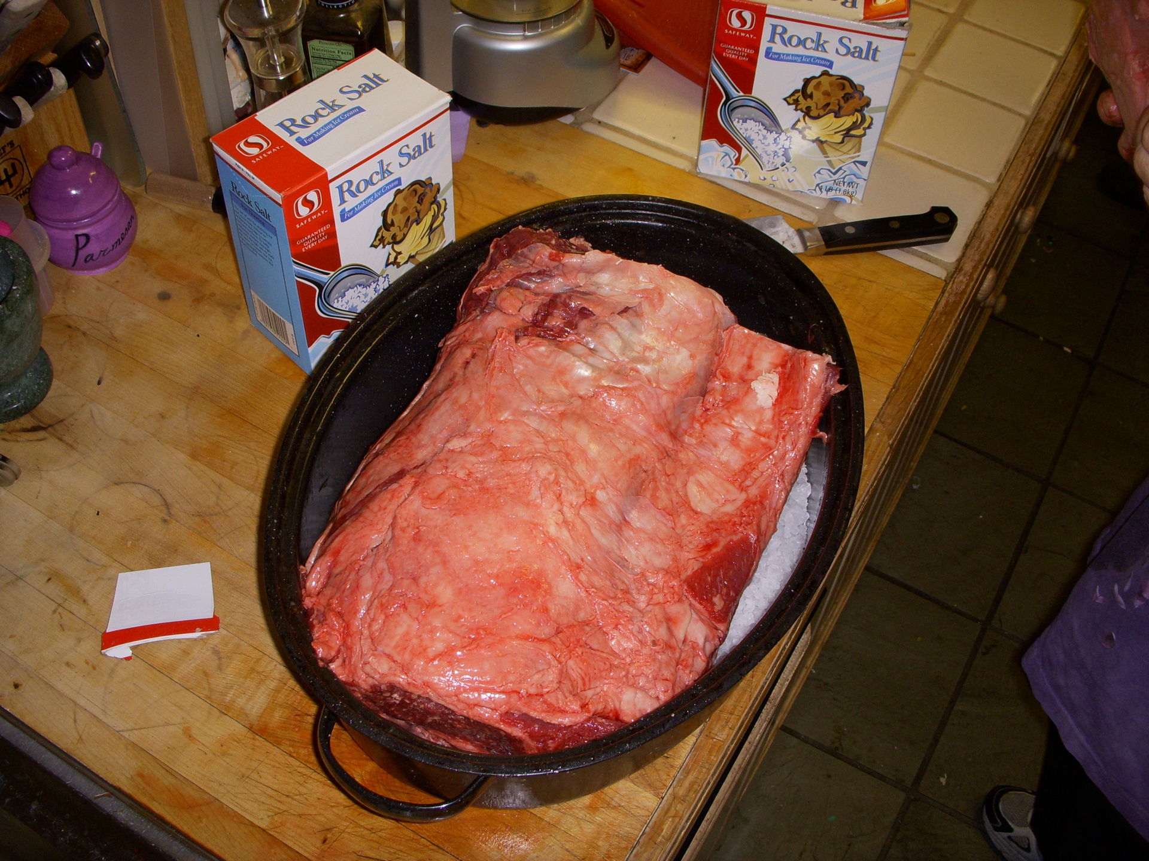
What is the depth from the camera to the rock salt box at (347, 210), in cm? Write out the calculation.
Opposite edges: (242, 283), (448, 95)
True size parallel to the image plane ≈ 20.7 cm
Size in the image = sqrt((448 - 242)^2 + (283 - 95)^2) = 279 px
Focal length ≈ 1260 px
Depth = focal length * true size / size in the image = 1260 * 20.7 / 279 = 93.5 cm
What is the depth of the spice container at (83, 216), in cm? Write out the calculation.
Opposite edges: (95, 142), (95, 274)
True size parallel to the image plane ≈ 10.3 cm
Size in the image = 274 - 142 = 132 px
Depth = focal length * true size / size in the image = 1260 * 10.3 / 132 = 98.3 cm
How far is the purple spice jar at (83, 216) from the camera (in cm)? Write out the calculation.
Opposite edges: (95, 142), (94, 274)
True size parallel to the image plane ≈ 10.3 cm
Size in the image = sqrt((95 - 94)^2 + (274 - 142)^2) = 132 px
Depth = focal length * true size / size in the image = 1260 * 10.3 / 132 = 98.3 cm
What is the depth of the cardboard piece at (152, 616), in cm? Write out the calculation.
Opposite edges: (101, 637), (218, 618)
True size parallel to the image plane ≈ 7.6 cm
Size in the image = sqrt((218 - 101)^2 + (637 - 618)^2) = 119 px
Depth = focal length * true size / size in the image = 1260 * 7.6 / 119 = 80.5 cm
